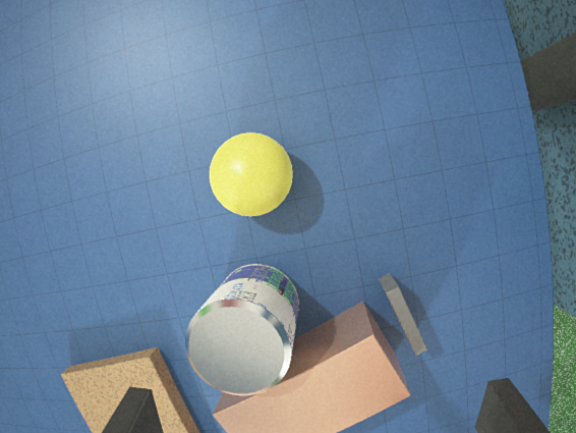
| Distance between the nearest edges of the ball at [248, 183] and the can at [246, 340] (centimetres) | 5 centimeters |
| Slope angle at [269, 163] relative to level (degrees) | 37° |
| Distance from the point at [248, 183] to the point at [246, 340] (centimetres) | 11 centimeters |
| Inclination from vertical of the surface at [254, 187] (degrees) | 68° |
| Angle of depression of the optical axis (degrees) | 82° |
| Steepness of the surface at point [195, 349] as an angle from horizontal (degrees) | 0° |
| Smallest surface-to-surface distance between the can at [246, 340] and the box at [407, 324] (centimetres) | 7 centimeters |
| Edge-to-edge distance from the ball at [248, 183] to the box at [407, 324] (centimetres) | 11 centimeters |
